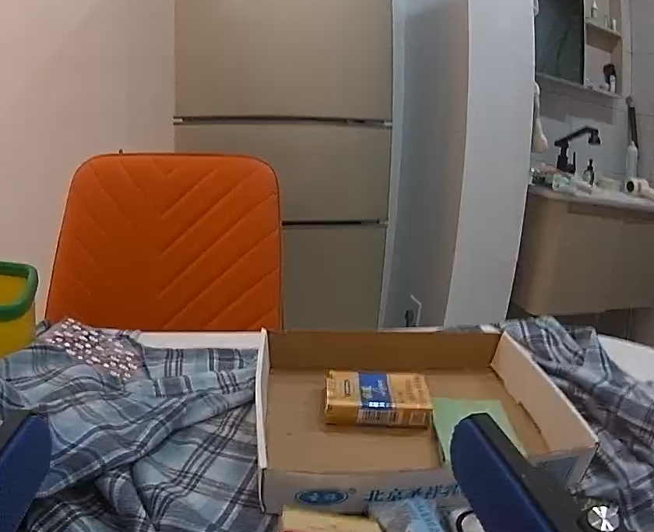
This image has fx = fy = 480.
> Distance of point x=366, y=418 from the lens, in cm?
Somewhere near 35.3 cm.
> What's the depth to point x=152, y=184, in cm?
67.3 cm from the camera.
> How far away does point x=255, y=204 sit from the point where this was shot, in cm?
Roughly 66.9 cm from the viewpoint.
> please estimate depth for point x=279, y=108
[cm]
103.5 cm, roughly.
